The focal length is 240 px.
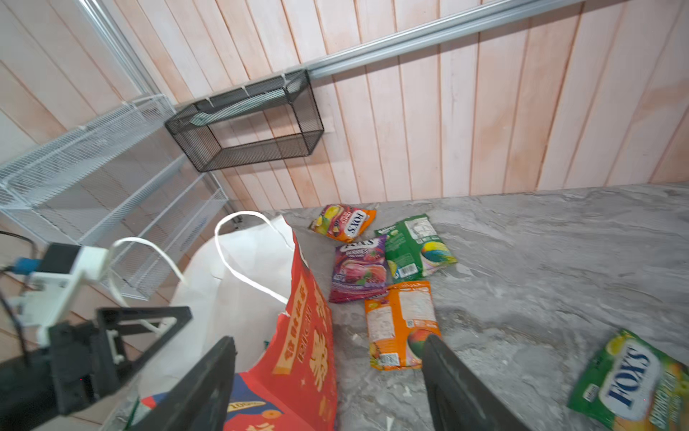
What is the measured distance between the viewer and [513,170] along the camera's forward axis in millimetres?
560

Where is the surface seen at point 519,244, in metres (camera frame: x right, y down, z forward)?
(0.396, 0.063, 0.493)

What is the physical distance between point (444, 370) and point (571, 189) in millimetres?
706

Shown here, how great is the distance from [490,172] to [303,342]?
1.860 ft

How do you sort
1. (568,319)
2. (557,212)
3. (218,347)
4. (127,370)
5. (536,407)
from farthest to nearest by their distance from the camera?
(557,212), (568,319), (536,407), (127,370), (218,347)

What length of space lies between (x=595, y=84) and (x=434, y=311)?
18.94 inches

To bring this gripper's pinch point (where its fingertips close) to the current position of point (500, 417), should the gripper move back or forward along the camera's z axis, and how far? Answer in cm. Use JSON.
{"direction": "back", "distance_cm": 3.7}

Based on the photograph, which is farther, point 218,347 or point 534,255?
point 534,255

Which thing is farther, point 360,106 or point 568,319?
point 360,106

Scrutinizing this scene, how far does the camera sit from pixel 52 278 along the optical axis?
0.22 metres

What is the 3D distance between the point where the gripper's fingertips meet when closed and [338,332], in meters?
0.42

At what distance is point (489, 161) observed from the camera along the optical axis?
563 millimetres

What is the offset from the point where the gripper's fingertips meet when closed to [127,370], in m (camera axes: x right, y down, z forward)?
(-0.169, 0.077, 0.111)

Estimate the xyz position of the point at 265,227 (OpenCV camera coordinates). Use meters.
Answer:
(-0.086, 0.021, 0.334)

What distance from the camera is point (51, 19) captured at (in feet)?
1.66

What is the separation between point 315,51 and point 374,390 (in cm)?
62.1

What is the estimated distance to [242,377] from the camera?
206 millimetres

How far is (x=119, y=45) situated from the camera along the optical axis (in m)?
0.59

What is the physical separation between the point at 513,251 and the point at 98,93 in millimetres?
984

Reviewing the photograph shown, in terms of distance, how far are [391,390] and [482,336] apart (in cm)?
17.4

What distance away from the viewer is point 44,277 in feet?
0.71

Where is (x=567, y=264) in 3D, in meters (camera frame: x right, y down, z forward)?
(0.439, 0.090, 0.438)

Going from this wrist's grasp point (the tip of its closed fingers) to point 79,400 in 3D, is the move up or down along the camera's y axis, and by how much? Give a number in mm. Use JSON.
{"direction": "down", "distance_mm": 85}

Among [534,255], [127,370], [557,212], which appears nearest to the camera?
[127,370]

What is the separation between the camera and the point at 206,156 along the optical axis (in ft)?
2.16

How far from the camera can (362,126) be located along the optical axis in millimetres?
596

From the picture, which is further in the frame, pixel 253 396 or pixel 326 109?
pixel 326 109
